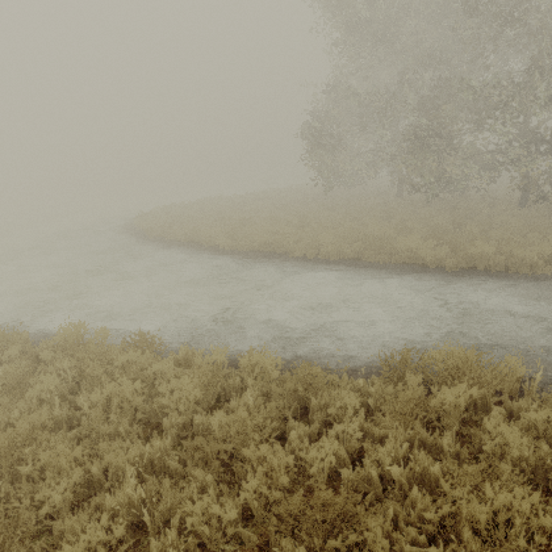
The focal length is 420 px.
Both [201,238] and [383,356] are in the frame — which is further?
[201,238]

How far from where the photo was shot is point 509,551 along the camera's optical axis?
3225 millimetres

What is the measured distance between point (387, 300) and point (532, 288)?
11.7 feet

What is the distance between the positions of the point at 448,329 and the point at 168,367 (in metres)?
5.44

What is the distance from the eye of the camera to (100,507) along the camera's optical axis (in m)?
3.79

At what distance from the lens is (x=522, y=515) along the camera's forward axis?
11.2 ft

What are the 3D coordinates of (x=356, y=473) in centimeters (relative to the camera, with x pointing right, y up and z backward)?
(82, -203, -423)

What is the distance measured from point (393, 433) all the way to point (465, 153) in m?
19.6

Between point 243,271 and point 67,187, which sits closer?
point 243,271

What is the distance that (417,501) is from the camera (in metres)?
3.80

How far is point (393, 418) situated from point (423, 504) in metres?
1.21

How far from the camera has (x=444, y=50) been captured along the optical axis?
19.3m

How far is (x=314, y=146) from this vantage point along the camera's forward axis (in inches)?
845

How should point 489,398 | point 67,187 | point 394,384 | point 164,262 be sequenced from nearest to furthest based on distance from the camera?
point 489,398, point 394,384, point 164,262, point 67,187

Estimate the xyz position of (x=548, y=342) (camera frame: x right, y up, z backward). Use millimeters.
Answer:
(4838, -1201, -7567)

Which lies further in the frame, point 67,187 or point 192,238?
point 67,187

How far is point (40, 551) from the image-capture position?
327 centimetres

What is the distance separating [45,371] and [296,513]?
16.0 feet

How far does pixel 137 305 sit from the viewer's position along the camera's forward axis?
35.5 ft

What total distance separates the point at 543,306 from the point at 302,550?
8.29 m

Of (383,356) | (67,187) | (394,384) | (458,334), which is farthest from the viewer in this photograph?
(67,187)

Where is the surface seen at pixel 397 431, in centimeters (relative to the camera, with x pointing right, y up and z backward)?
(133, -172, -458)
